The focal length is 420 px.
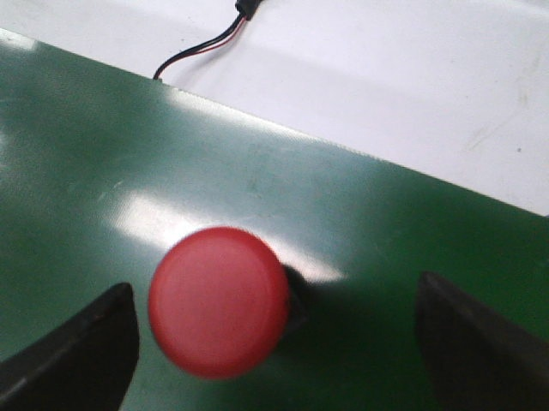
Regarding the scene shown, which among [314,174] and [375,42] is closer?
[314,174]

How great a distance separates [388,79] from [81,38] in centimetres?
22.0

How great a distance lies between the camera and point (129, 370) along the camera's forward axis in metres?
0.11

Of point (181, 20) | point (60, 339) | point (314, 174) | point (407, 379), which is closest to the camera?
point (60, 339)

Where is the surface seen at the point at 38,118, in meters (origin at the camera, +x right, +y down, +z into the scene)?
(-0.118, -0.039, 0.215)

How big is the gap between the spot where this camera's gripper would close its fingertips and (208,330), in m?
0.02

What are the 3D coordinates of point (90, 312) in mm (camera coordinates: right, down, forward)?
(-40, 26, 95)

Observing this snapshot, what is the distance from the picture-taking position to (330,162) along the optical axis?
0.630 ft

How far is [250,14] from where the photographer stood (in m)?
0.30

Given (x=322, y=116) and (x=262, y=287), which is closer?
(x=262, y=287)

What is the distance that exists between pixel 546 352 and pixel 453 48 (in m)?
0.25

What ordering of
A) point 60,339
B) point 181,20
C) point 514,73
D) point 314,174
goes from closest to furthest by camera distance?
point 60,339 < point 314,174 < point 514,73 < point 181,20

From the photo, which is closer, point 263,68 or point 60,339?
point 60,339

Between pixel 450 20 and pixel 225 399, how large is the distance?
268mm

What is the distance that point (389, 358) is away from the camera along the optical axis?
0.17m

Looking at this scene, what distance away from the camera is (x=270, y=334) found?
0.10 metres

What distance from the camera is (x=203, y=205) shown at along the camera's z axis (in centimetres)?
19.4

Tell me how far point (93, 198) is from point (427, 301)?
0.16 meters

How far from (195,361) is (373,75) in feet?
0.76

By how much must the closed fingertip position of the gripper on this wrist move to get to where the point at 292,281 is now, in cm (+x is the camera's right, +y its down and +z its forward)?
(0.6, 0.5, 6.5)

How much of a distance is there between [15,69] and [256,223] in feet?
0.51

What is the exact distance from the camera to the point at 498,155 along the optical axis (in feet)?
0.84

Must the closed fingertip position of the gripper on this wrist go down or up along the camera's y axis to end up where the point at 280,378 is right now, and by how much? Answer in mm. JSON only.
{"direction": "down", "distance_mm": 43}

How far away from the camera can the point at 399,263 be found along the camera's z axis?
0.18 metres

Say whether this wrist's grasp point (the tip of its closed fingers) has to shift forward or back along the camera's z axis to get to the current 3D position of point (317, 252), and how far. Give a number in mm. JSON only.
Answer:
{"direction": "forward", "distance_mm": 67}

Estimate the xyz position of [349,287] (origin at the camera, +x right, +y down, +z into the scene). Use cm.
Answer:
(3.3, 3.9, 17.9)

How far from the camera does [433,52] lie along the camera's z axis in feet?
0.92
